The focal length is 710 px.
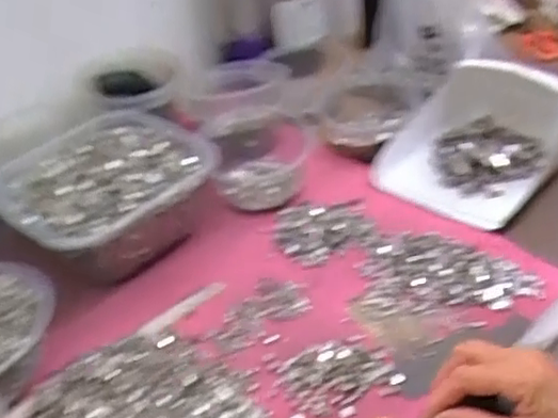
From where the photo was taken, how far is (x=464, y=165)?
0.705 m

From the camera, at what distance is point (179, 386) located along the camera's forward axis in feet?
1.752

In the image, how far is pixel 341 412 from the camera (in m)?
0.504

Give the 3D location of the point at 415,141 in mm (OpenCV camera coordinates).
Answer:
(142, -71, 739)

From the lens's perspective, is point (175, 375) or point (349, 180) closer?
point (175, 375)

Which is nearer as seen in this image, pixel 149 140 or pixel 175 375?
pixel 175 375

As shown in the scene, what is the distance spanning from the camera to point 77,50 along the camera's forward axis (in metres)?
0.947

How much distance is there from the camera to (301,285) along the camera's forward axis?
1.998ft

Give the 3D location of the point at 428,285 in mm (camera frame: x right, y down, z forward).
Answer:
(123, 63, 585)

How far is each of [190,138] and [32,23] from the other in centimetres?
32.0

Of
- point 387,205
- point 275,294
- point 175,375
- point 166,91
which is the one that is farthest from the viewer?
point 166,91

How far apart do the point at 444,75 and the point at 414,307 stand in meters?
0.347

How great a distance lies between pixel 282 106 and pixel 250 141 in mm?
51

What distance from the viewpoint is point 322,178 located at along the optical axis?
0.701 meters

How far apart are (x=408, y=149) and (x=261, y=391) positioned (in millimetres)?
321

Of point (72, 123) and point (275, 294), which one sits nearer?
point (275, 294)

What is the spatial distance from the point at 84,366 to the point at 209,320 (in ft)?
0.338

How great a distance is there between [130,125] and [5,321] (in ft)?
0.848

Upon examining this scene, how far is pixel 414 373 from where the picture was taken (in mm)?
528

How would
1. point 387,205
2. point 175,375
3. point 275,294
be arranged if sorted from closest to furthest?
point 175,375 → point 275,294 → point 387,205

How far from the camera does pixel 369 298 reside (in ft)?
1.922

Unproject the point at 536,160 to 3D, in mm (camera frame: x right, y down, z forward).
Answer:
(252, -48, 692)

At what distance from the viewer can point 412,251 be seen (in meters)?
0.620
